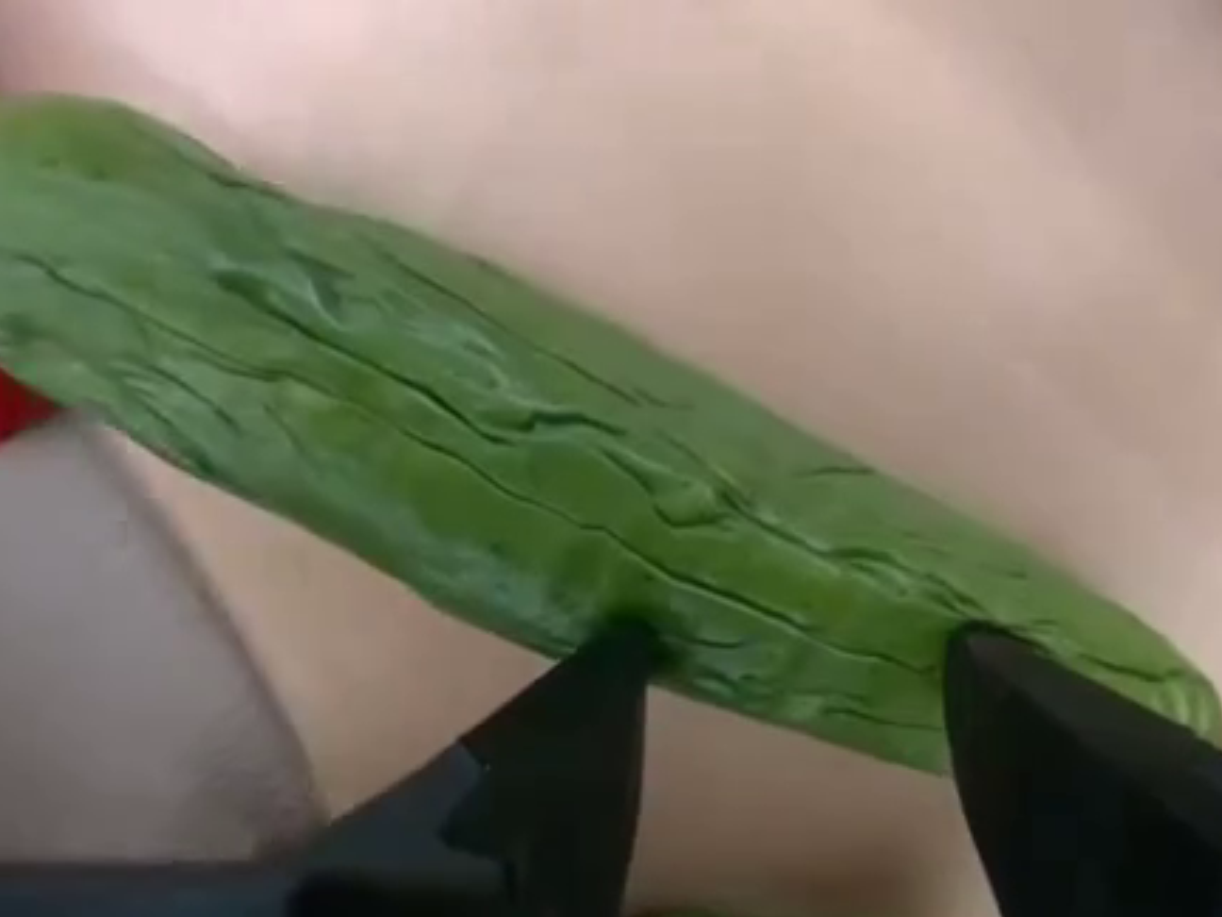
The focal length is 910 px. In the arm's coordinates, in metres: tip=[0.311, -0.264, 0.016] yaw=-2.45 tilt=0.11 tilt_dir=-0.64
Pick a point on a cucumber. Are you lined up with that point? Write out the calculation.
Cucumber: pixel (519, 425)
Where the gripper would land: (807, 665)
Gap right in the image ≈ -0.031 m
Gap up in the image ≈ 0.030 m
Image right, in the arm's axes = (cos(yaw), sin(yaw)) = (cos(-2.45), sin(-2.45)) = (-0.770, -0.638)
Image up, in the arm's axes = (-sin(yaw), cos(yaw)) = (0.638, -0.770)
Move = gap right * image right + gap up * image up = -0.031 * (-0.770, -0.638) + 0.030 * (0.638, -0.770) = (0.043, -0.003) m
Target = tip + move = (0.311, -0.264) + (0.043, -0.003) = (0.354, -0.267) m
Distance to move = sqrt(0.043^2 + (-0.003)^2) = 0.043 m
Lined up (within 0.02 m)? 0.043 >= 0.02, so no
